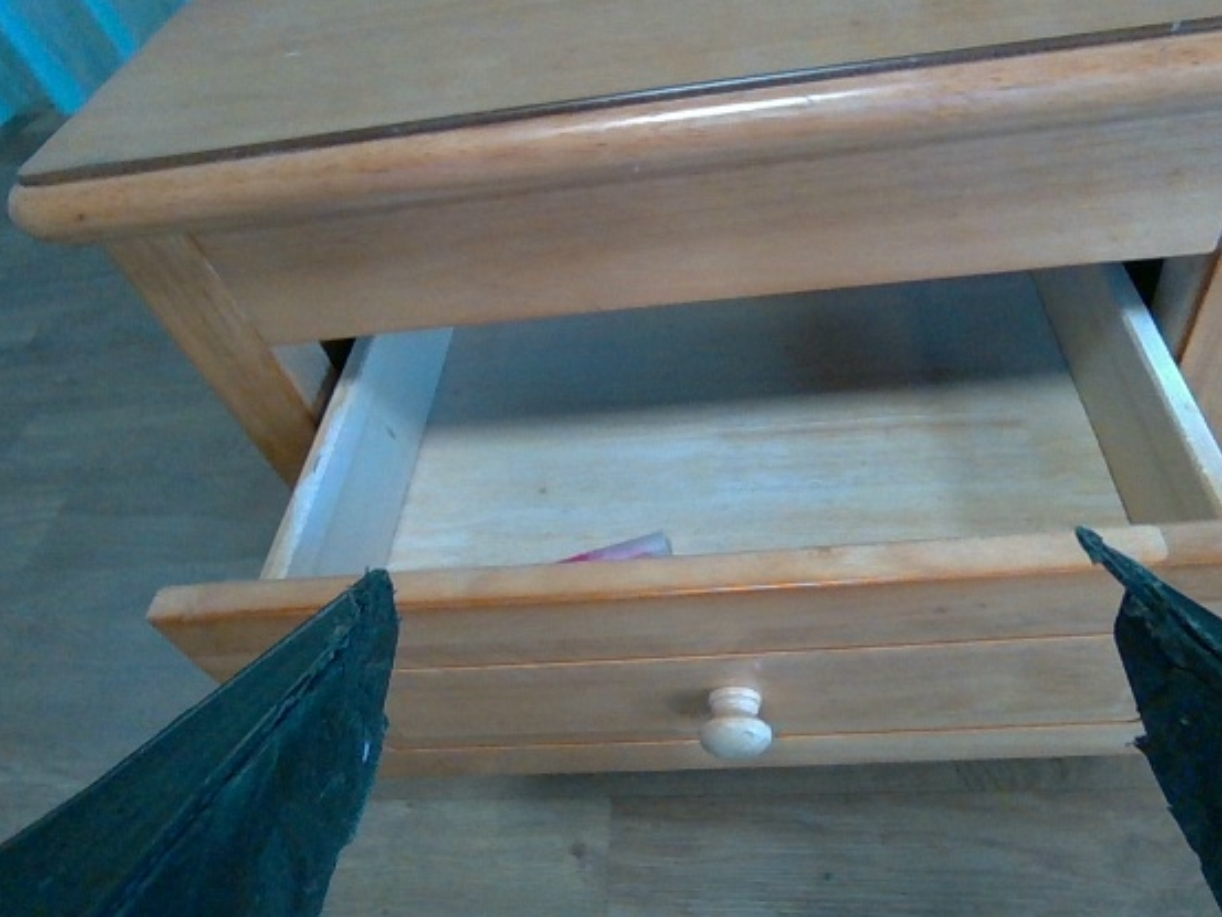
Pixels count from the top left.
* **distant one of the drawer at 869,465, the round knob:** The drawer.
* **the round knob real width:** 2.0 cm.
